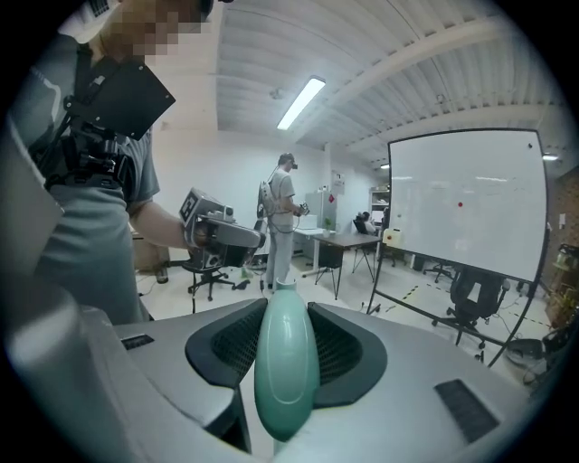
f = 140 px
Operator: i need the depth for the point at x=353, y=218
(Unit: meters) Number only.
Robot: 4.026
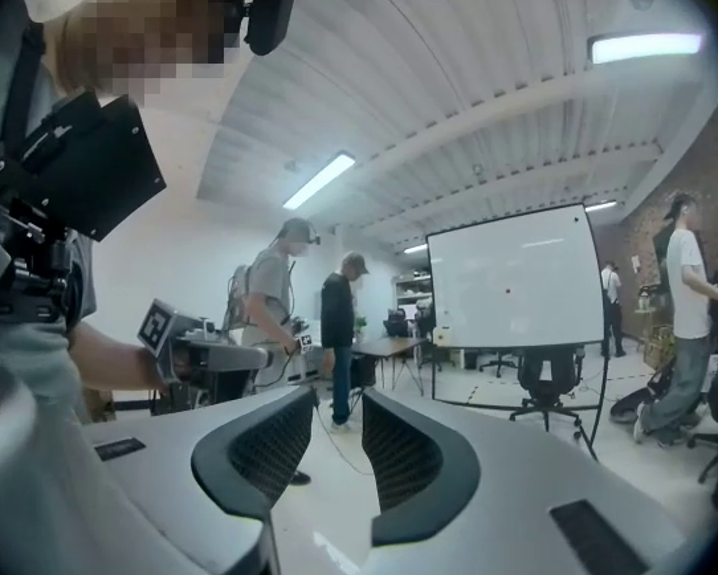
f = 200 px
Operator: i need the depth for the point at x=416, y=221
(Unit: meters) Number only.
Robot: 4.281
